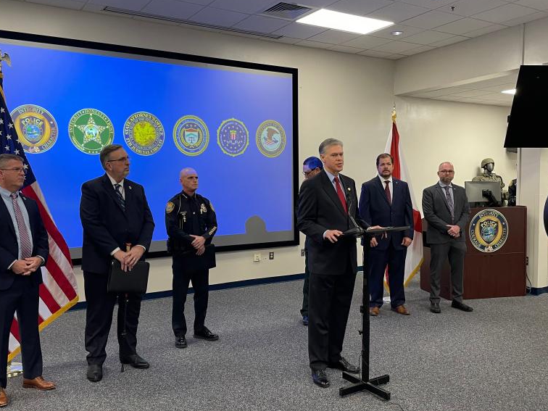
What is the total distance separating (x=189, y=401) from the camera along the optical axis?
3.08 m

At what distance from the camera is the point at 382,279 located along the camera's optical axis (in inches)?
207

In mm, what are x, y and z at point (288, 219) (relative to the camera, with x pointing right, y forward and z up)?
(201, 6844, -187)

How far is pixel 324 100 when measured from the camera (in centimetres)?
718

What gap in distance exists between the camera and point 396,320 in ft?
16.0

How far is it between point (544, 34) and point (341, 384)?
471 cm

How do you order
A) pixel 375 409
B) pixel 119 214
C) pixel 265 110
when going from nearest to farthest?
pixel 375 409 < pixel 119 214 < pixel 265 110

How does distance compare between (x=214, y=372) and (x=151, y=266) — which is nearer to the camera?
(x=214, y=372)

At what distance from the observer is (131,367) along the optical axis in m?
3.67

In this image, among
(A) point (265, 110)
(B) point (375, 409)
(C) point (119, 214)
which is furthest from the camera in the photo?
(A) point (265, 110)

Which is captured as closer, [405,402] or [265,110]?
[405,402]

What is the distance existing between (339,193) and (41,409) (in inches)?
89.0

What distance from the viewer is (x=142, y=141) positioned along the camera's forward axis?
573 cm

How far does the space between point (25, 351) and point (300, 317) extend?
8.62ft

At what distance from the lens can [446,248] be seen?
17.8 feet

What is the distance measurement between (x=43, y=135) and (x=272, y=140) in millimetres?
2786

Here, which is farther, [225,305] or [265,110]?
[265,110]

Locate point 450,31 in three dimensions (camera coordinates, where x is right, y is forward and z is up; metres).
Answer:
(2.17, 6.32, 2.14)

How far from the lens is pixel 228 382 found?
338 centimetres

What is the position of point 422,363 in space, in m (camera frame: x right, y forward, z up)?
(1.09, 3.71, -1.16)

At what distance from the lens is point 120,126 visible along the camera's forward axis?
5.61m

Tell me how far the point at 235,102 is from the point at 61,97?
2056mm

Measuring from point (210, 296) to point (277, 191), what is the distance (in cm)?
169
